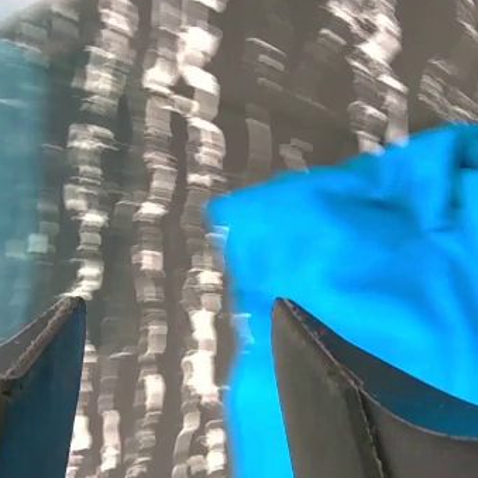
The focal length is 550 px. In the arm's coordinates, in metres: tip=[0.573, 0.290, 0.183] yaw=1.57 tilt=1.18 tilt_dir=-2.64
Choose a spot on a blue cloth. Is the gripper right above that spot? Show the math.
Blue cloth: pixel (464, 253)
Going straight down, the gripper lands at: (405, 299)
Gap right in the picture ≈ 0.024 m
Gap up in the picture ≈ 0.018 m
Picture right, in the arm's axes = (cos(yaw), sin(yaw)) = (cos(1.57), sin(1.57)) = (0.001, 1.000)
Picture up, in the arm's axes = (-sin(yaw), cos(yaw)) = (-1.000, 0.001)
Move = gap right * picture right + gap up * picture up = 0.024 * (0.001, 1.000) + 0.018 * (-1.000, 0.001) = (-0.018, 0.024) m
Goal = tip + move = (0.573, 0.290) + (-0.018, 0.024) = (0.555, 0.314) m
Distance to move = sqrt((-0.018)^2 + 0.024^2) = 0.030 m
Lined up (within 0.02 m)? 0.030 >= 0.02, so no
